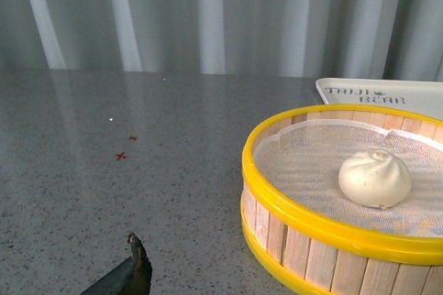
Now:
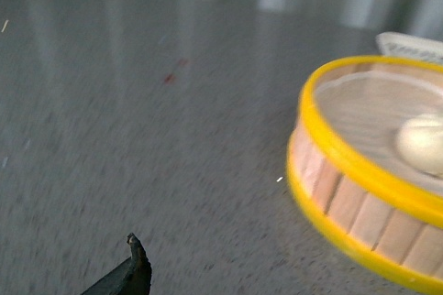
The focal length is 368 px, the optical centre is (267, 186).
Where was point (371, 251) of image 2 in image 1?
[328, 292]
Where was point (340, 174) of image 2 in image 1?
[285, 225]
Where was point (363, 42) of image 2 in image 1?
[304, 90]
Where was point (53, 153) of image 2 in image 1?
[9, 251]
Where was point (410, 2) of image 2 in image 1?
[338, 48]
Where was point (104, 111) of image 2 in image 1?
[58, 199]
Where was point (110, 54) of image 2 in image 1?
[61, 142]
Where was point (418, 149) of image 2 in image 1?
[357, 187]
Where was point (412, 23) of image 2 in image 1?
[345, 66]
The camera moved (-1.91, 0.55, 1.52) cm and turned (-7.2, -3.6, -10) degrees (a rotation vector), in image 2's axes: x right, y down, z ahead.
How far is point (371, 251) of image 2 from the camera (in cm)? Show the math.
Match in image 1: (328, 292)
Lens distortion: small
Corrected for the turn = (328, 292) rotated by (7.2, 3.6, 10) degrees = (335, 255)
Disparity in x = 335 - 371 = -36 px
Pixels from centre = 335 - 267 = 68 px
Depth = (focal length * move right - pixels from centre * move ahead) / disparity = (368 * (-1.91) - 68 * 1.52) / (-36) = (-702.88 - 103.36) / (-36) = -806.24 / (-36) = 22.4 cm
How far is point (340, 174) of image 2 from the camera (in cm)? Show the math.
Match in image 1: (285, 225)
Lens distortion: small
Corrected for the turn = (285, 225) rotated by (7.2, 3.6, 10) degrees = (305, 183)
Disparity in x = 305 - 340 = -35 px
Pixels from centre = 305 - 267 = 38 px
Depth = (focal length * move right - pixels from centre * move ahead) / disparity = (368 * (-1.91) - 38 * 1.52) / (-35) = (-702.88 - 57.76) / (-35) = -760.64 / (-35) = 21.7 cm
